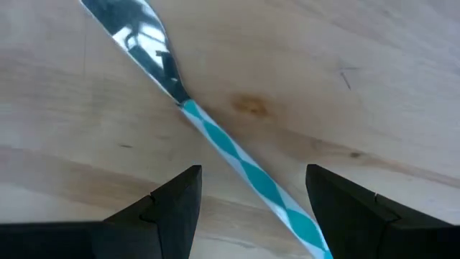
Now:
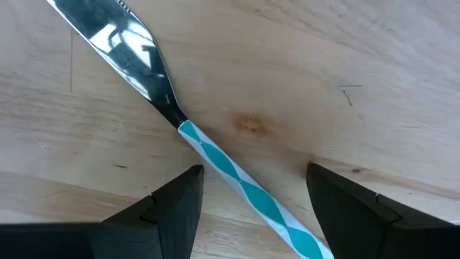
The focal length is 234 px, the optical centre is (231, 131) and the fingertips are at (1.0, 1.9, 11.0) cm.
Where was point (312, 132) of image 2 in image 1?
[311, 115]
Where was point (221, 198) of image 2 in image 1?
[222, 180]
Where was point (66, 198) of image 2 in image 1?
[78, 177]
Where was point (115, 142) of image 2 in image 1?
[122, 121]
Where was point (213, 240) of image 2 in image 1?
[214, 223]
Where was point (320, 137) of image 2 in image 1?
[319, 120]
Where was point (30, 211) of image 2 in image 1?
[45, 189]
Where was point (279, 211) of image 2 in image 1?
[279, 194]
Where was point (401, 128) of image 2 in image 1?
[400, 112]
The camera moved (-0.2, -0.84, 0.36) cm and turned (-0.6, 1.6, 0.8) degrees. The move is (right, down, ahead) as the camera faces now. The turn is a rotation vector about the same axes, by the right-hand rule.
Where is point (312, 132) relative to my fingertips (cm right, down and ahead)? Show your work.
In image 1: (311, 115)
Lens distortion: small
Without the rotation = (311, 115) rotated by (0.6, -1.6, -0.8) degrees = (304, 112)
Shift in y = 112 - 132 = -20 px
Pixels from centre = 112 - 131 = -19 px
Depth = (focal length · move down - pixels from centre · move ahead) / shift = (234 · (-0.84) - (-19) · 0.36) / (-20) = (-196.56 - (-6.84)) / (-20) = -189.72 / (-20) = 9.5 cm
Right of the camera = (x - centre x) · depth / focal length = (312 - 231) · 9.5 / 234 = 3.3 cm
Down from the camera = (y - centre y) · depth / focal length = (132 - 131) · 9.5 / 234 = 0.0 cm
From the fingertips = (right, down, depth) - fingertips = (3.3, 0.0, 9.5) - (1.0, 1.9, 11.0) = (2.3, -1.9, -1.5) cm
Would the fingertips close on that exact spot? no
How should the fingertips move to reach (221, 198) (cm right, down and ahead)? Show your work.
In image 1: (222, 180)
Lens distortion: small
Without the rotation = (222, 180) rotated by (0.6, -1.6, -0.8) degrees = (216, 178)
Shift in y = 178 - 198 = -20 px
Pixels from centre = 178 - 131 = 47 px
Depth = (focal length · move down - pixels from centre · move ahead) / shift = (234 · (-0.84) - 47 · 0.36) / (-20) = (-196.56 - 16.92) / (-20) = -213.48 / (-20) = 10.7 cm
Right of the camera = (x - centre x) · depth / focal length = (221 - 231) · 10.7 / 234 = -0.5 cm
Down from the camera = (y - centre y) · depth / focal length = (198 - 131) · 10.7 / 234 = 3.1 cm
From the fingertips = (right, down, depth) - fingertips = (-0.5, 3.1, 10.7) - (1.0, 1.9, 11.0) = (-1.5, 1.2, -0.3) cm
Would the fingertips close on that exact spot? maybe
